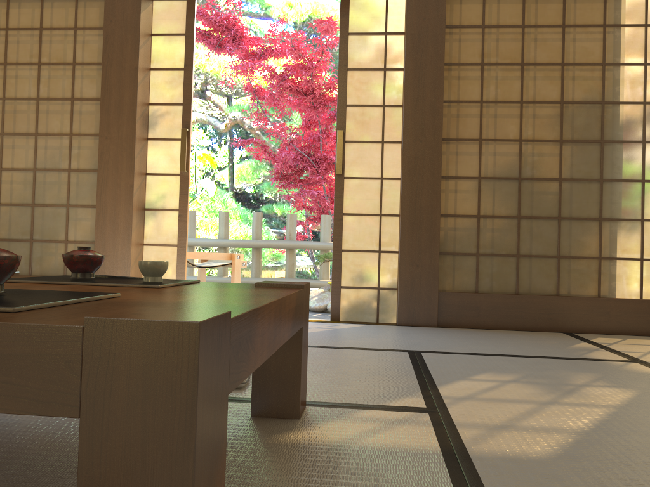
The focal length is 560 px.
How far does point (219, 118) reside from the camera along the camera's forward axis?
32.6 feet

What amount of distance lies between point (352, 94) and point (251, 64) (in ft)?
9.01

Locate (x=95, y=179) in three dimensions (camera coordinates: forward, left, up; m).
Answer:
(3.91, 1.60, 0.44)

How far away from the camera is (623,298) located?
353 centimetres

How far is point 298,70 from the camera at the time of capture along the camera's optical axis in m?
6.37

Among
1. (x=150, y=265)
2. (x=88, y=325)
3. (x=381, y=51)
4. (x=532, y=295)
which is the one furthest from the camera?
(x=381, y=51)

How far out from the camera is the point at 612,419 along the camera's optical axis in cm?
155

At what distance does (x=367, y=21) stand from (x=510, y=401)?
2.97 meters

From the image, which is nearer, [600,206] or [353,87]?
[600,206]

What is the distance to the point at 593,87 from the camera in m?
3.63

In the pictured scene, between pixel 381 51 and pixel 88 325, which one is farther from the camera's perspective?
pixel 381 51

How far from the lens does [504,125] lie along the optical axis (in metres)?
3.67

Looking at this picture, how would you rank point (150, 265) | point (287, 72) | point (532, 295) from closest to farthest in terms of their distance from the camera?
point (150, 265) < point (532, 295) < point (287, 72)

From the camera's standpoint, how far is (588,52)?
11.9 feet

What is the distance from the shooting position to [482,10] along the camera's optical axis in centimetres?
370

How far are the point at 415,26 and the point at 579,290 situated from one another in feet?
6.56

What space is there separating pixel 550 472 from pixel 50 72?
4.06 meters

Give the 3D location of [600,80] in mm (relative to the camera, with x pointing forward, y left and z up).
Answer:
(3623, -1775, 1048)

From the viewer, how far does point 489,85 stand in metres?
3.69

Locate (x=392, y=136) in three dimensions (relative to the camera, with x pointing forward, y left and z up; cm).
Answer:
(384, -46, 73)

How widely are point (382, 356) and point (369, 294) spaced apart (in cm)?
141

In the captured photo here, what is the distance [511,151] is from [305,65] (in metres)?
3.26

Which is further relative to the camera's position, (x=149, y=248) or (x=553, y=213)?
(x=149, y=248)
